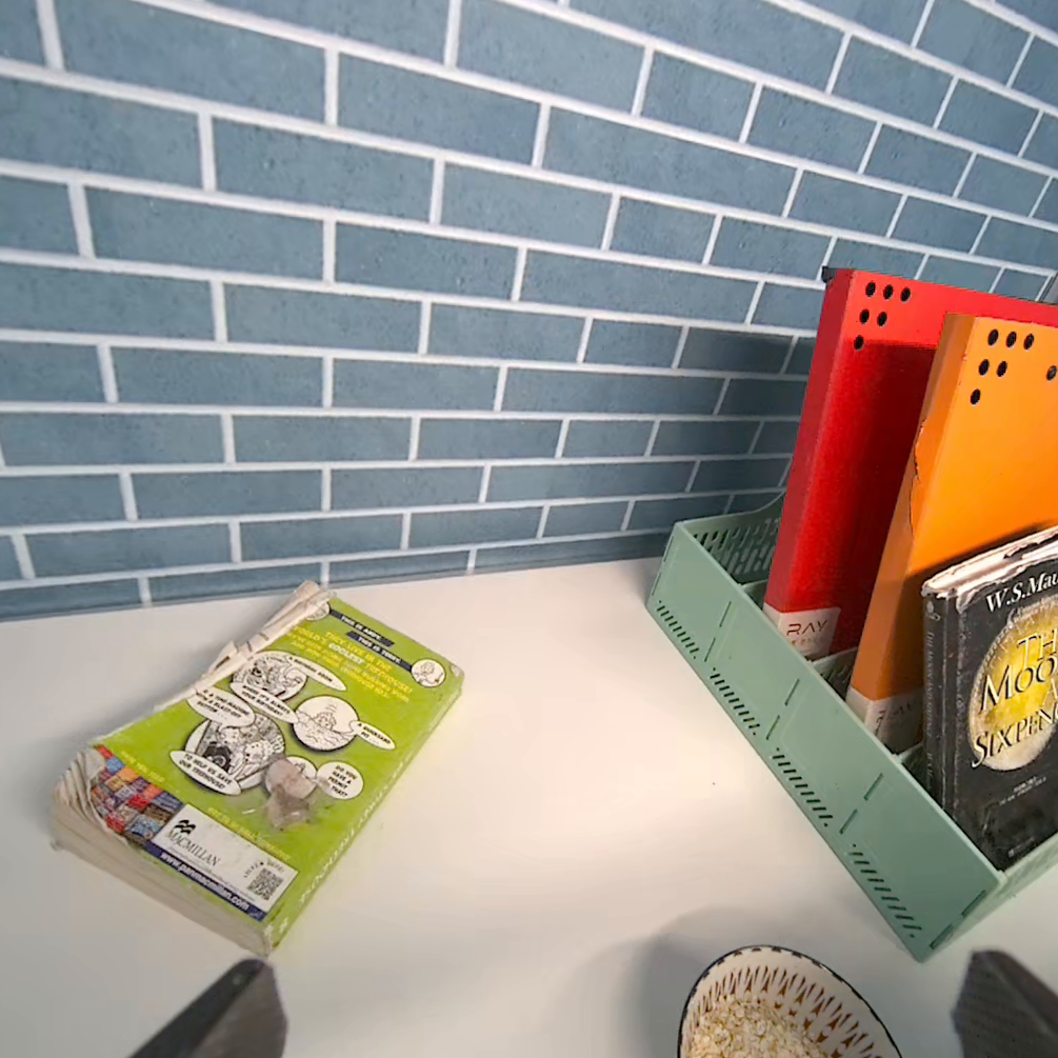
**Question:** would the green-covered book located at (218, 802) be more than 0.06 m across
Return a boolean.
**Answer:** true

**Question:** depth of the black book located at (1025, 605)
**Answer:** 41.4 cm

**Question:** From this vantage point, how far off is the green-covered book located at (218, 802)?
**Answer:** 35.3 cm

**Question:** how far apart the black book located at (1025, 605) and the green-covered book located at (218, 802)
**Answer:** 45.0 cm

